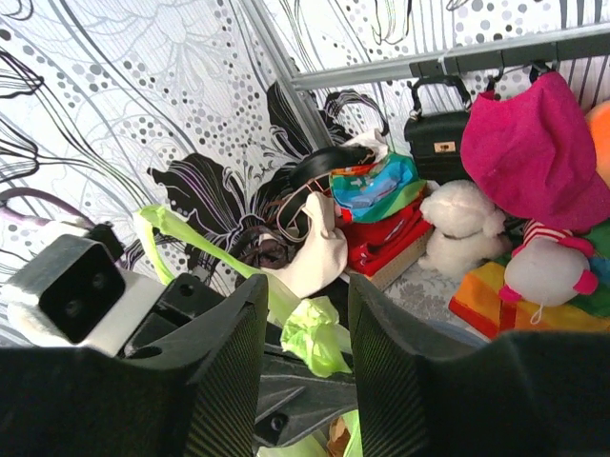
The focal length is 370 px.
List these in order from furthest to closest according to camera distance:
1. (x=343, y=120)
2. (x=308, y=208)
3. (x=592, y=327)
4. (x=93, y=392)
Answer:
(x=343, y=120) → (x=308, y=208) → (x=592, y=327) → (x=93, y=392)

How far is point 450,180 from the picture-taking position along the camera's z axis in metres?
0.729

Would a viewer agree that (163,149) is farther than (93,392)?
Yes

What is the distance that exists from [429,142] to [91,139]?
0.641 meters

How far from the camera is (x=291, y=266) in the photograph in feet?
2.934

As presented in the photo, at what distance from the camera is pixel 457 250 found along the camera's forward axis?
0.731 meters

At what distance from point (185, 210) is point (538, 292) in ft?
2.391

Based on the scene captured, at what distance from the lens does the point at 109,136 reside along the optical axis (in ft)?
2.369

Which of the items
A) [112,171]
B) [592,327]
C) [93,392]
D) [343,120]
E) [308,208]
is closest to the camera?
[93,392]

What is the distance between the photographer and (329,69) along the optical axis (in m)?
0.831

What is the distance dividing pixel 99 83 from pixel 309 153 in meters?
0.546

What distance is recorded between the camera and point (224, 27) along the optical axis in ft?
2.670

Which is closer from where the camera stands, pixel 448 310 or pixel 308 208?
pixel 448 310

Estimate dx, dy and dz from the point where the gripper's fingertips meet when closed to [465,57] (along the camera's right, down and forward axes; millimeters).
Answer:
(244, -289, 413)

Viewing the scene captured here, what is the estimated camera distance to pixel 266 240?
936 millimetres

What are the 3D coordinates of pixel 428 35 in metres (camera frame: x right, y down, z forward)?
(0.206, -0.335, 0.619)

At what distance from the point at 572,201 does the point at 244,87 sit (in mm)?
705

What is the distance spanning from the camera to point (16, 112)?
623 millimetres

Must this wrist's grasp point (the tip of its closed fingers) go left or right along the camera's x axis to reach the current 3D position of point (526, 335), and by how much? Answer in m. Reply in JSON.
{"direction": "right", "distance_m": 0.021}

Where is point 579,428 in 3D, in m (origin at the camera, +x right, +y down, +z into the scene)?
(0.022, 0.016, 0.029)

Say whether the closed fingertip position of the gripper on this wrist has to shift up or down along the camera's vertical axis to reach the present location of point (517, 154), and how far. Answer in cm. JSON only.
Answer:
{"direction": "up", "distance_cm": 12.4}

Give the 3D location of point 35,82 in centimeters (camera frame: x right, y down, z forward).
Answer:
(-46.7, -26.1, 63.0)

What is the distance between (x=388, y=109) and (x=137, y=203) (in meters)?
0.578

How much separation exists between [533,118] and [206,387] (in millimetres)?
528

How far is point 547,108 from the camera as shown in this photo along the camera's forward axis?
1.509 feet

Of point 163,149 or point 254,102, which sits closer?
point 163,149

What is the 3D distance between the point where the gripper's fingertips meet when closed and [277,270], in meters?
0.771
